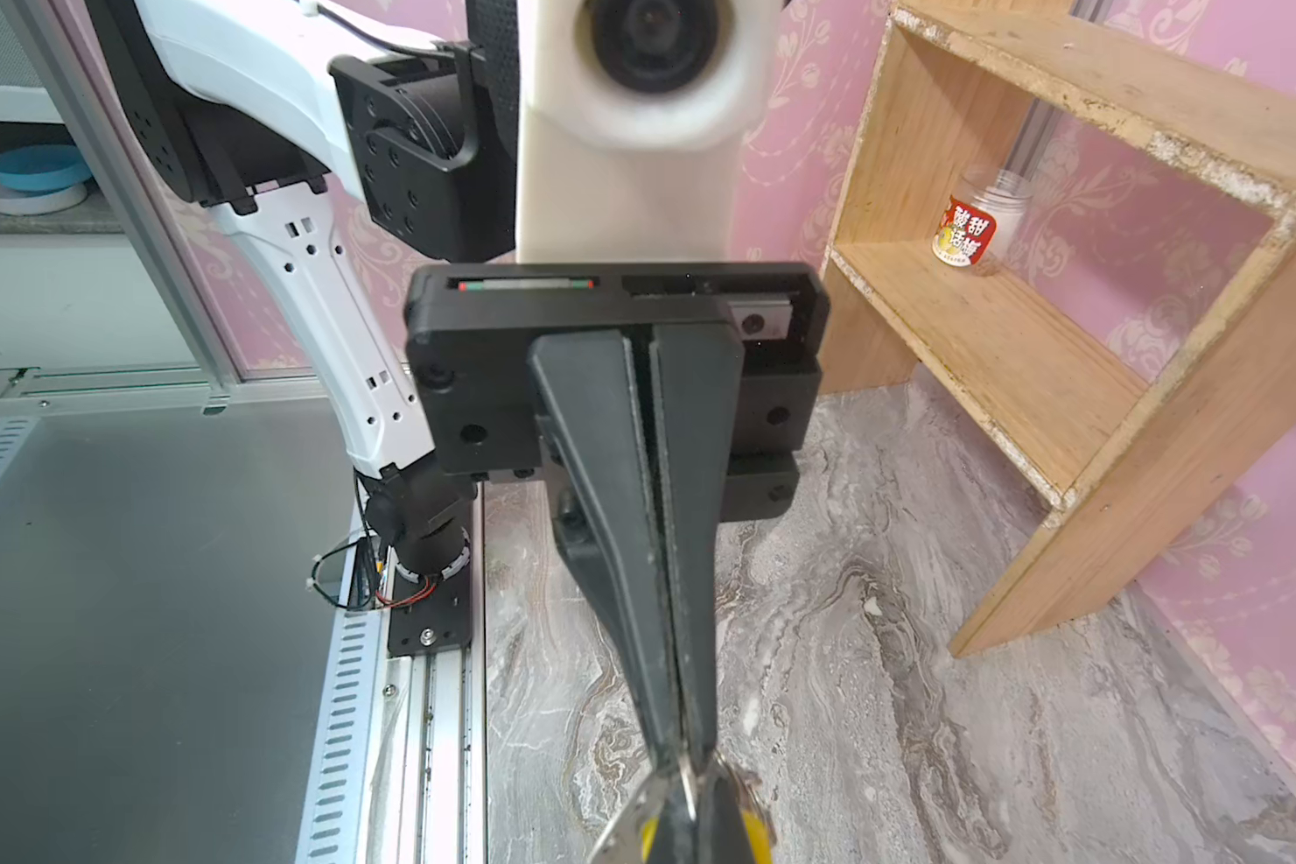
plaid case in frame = False.
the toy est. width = Toy not found.
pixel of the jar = (976, 223)
